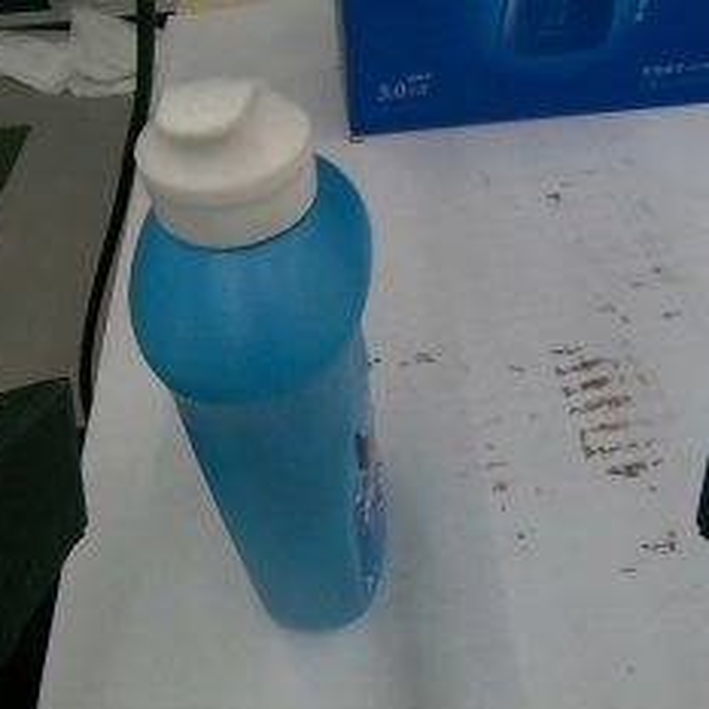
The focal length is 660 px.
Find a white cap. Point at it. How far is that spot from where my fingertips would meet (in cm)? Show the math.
Where the fingertips would meet: pixel (383, 403), depth ≈ 11.2 cm
White cap: pixel (226, 141), depth ≈ 10.9 cm
Forward = object depth - fingertip depth = 10.9 - 11.2 = -0.3 cm
Right of the fingertips ≈ -2.6 cm
Down from the fingertips ≈ -4.3 cm
Straight-line distance = √(forward² + right² + down²) = √((-0.3)² + (-2.6)² + (-4.3)²) = 5.0 cm
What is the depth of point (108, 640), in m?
0.251
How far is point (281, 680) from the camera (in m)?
0.238
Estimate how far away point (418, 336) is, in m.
0.331
